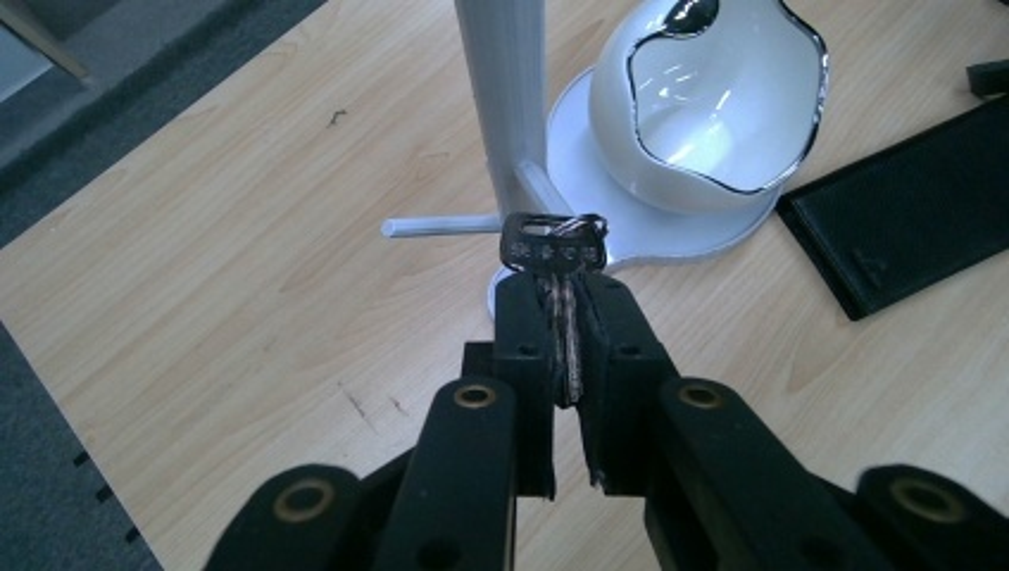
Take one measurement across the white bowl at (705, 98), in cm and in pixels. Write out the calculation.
Real span ≈ 13.6 cm
Edges: (591, 105), (822, 105)
Span in the image = 822 - 591 = 231 px
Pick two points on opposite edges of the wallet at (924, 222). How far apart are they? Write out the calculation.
Real span ≈ 9.0 cm
Edges: (889, 148), (948, 273)
Span in the image = sqrt((948 - 889)^2 + (273 - 148)^2) = 138 px
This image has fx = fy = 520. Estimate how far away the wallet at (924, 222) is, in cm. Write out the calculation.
Distance = focal length * real span / span in the image = 520 * 9.0 / 138 = 33.9 cm
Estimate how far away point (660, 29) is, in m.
0.27
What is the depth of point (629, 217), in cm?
34.7
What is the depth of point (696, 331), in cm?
33.5
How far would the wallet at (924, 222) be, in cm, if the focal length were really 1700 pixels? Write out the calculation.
Distance = focal length * real span / span in the image = 1700 * 9.0 / 138 = 110.9 cm
